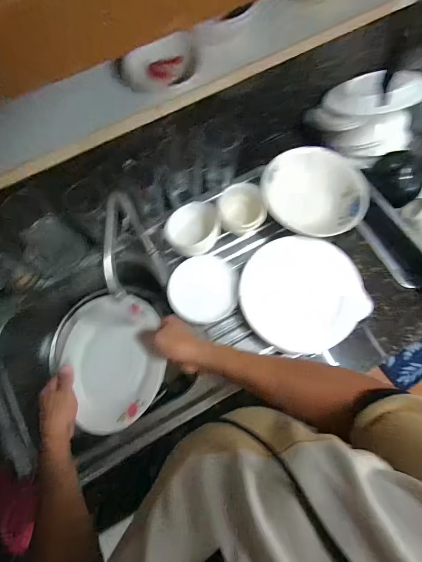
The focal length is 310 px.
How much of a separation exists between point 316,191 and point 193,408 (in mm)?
548

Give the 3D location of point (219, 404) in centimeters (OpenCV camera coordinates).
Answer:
(1.7, 25.3, 60.5)

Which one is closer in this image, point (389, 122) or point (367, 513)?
point (367, 513)

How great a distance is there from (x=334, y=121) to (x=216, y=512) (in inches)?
30.52

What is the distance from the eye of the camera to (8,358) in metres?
0.691

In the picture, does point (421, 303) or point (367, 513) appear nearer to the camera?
point (367, 513)

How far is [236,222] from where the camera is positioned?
0.706 m

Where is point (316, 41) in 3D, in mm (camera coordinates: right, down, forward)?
(136, -305, 424)

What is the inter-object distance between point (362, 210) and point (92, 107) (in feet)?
1.751

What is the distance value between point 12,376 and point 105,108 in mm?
613

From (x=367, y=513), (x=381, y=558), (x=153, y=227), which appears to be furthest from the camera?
(x=153, y=227)

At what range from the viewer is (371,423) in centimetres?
31.7

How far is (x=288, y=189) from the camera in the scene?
714mm

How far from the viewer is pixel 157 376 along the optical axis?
0.510 meters

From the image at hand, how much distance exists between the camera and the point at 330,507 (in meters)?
0.194

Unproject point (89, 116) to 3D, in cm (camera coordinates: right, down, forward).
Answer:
(-18.1, -24.5, 48.6)

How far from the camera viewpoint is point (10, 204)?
0.516 m

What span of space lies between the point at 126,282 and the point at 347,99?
2.060ft

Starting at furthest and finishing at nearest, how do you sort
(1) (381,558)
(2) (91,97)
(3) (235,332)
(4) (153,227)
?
(4) (153,227) → (3) (235,332) → (2) (91,97) → (1) (381,558)

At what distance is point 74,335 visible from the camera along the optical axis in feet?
2.016

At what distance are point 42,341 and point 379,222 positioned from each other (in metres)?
0.860

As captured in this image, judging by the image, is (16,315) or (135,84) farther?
(16,315)

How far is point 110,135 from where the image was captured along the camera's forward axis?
1.257 ft
